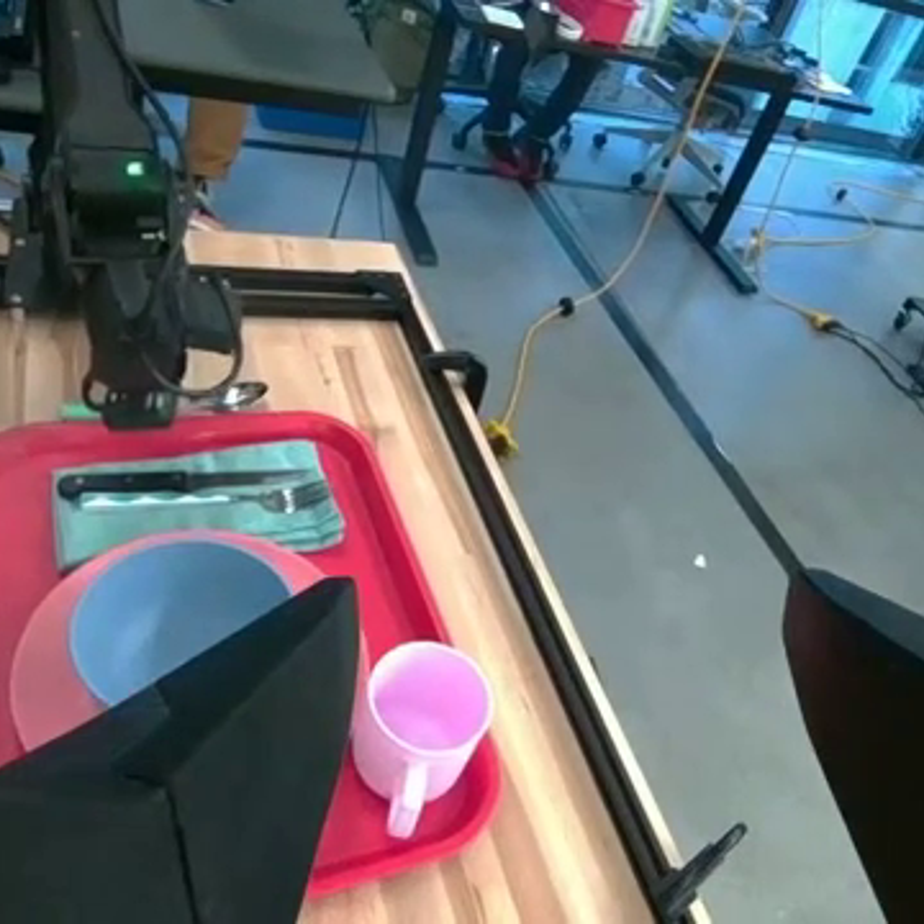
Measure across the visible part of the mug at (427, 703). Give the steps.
Physical size ≈ 10.9 cm
Opposite edges: (375, 791), (458, 652)
Size in the image = sqrt((458 - 375)^2 + (791 - 652)^2) = 162 px
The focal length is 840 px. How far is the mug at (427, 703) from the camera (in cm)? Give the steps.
Depth = focal length * physical size / size in the image = 840 * 10.9 / 162 = 56.5 cm
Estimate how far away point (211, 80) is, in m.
1.095
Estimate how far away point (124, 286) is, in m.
0.563
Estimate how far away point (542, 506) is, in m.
2.151
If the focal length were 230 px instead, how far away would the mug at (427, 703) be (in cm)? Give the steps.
Depth = focal length * physical size / size in the image = 230 * 10.9 / 162 = 15.5 cm
